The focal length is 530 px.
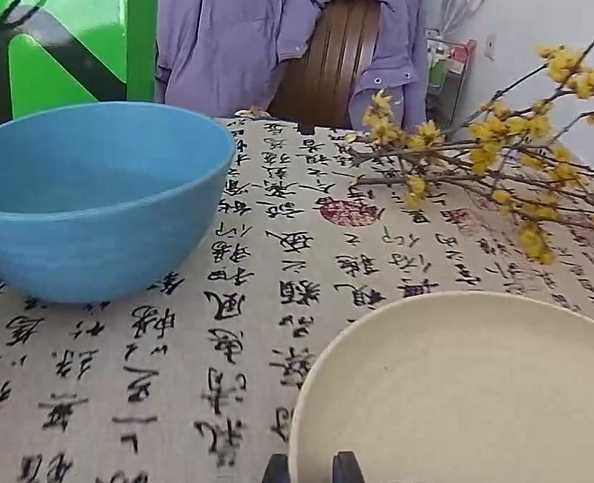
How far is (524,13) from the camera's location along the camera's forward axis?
145.6cm

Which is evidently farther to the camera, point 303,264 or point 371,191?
point 371,191

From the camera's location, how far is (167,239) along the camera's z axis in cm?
22.4

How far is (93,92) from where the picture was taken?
0.346 metres

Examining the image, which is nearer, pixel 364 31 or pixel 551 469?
pixel 551 469

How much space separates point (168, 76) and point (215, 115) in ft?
0.413

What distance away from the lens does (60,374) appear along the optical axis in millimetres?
212

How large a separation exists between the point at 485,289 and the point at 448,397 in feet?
0.394

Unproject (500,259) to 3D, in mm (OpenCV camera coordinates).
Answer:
(134, 9, 335)

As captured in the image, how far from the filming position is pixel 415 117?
3.327ft

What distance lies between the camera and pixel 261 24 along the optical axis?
93.7 cm

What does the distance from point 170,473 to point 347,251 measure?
0.591 feet

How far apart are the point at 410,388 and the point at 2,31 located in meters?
0.347

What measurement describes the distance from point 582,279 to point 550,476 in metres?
0.193

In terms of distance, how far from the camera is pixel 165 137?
0.301m

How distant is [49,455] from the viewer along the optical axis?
17.6cm

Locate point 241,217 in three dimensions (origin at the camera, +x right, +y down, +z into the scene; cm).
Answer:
(-3.5, -1.6, 34.2)

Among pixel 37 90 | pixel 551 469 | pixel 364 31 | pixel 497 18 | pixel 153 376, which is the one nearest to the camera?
pixel 551 469

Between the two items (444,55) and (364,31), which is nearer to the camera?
(364,31)

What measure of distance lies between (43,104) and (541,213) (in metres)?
0.391

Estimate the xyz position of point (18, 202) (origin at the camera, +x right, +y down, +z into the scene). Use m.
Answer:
(-0.158, -0.028, 0.276)

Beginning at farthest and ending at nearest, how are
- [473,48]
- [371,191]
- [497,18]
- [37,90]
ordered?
[473,48] → [497,18] → [371,191] → [37,90]

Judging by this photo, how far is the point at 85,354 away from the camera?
0.735ft
